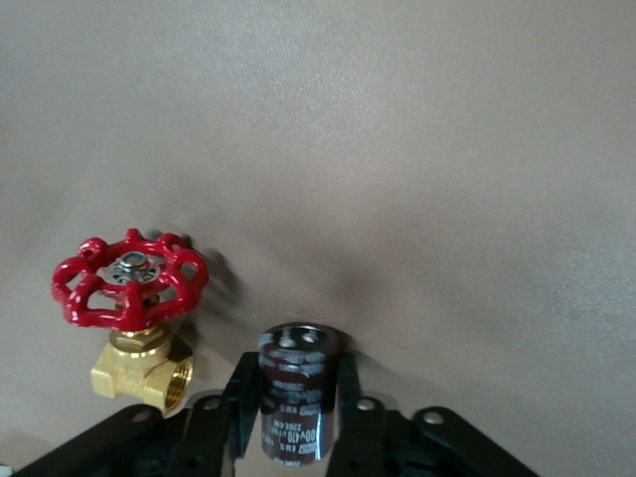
### Estimate how far the spot at [21, 43] lies from the maroon electrolytic capacitor near [294, 408] in the physical scene.
roughly 18.4 centimetres

### The maroon electrolytic capacitor near [294, 408] — depth?
Close to 13.7 centimetres.

### Which of these is closer to the viewer: the spot at [21, 43] or the spot at [545, 238]?
The spot at [545, 238] is closer.

### Which one's nearer, the red-handled brass valve near [131, 288] or the spot at [91, 18]?
It looks like the red-handled brass valve near [131, 288] is nearer.

### Tell me the distance between the camera and the spot at [433, 221].
It's roughly 14.3 centimetres from the lens.

